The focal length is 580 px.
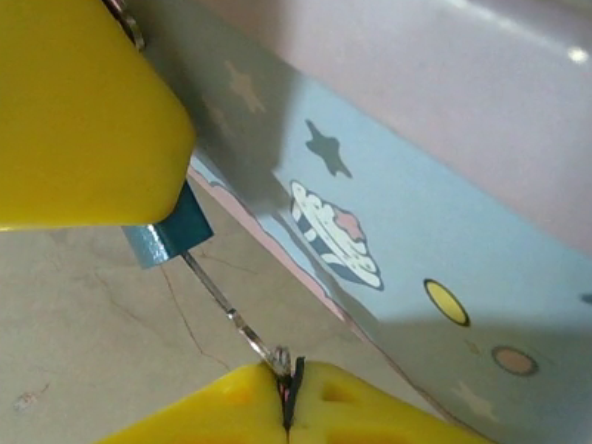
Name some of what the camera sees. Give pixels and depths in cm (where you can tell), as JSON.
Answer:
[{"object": "thin silvery key", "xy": [217, 291], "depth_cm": 14.9}, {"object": "teal padlock", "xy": [167, 233], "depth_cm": 8.6}, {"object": "tin box", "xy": [507, 193]}]

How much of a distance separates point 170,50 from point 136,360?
102 mm

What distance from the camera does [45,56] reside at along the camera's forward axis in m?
0.055

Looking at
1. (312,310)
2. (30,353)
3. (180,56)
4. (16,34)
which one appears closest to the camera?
(16,34)

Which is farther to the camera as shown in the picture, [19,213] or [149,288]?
[149,288]

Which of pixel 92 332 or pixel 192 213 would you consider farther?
pixel 92 332

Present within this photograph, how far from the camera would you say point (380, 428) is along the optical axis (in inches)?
2.91

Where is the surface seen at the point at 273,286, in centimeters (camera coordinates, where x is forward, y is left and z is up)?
(14.7, 0.6, -1.6)

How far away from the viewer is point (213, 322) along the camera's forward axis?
0.491 feet

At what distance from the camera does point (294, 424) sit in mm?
74

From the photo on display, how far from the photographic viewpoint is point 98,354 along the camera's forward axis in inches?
6.21

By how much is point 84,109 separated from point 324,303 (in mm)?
90

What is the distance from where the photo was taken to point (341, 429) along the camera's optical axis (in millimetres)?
74

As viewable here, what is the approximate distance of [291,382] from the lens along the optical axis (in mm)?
85

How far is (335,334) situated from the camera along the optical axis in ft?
0.452

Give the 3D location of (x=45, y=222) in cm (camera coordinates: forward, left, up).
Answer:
(6.0, 2.6, 0.0)

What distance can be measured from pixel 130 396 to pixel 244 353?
0.108 ft
